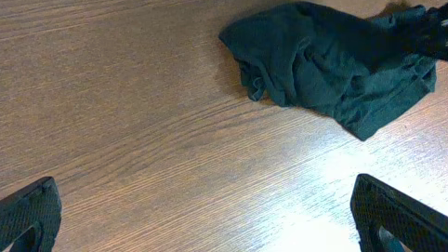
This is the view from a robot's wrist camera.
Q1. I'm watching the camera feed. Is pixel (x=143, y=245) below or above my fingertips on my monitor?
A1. Below

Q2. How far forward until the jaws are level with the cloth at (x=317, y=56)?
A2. 26.9 cm

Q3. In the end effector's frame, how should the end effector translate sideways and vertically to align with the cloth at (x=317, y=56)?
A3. Right by 13.0 cm, then down by 5.5 cm

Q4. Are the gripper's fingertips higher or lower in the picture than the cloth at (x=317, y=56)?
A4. Lower

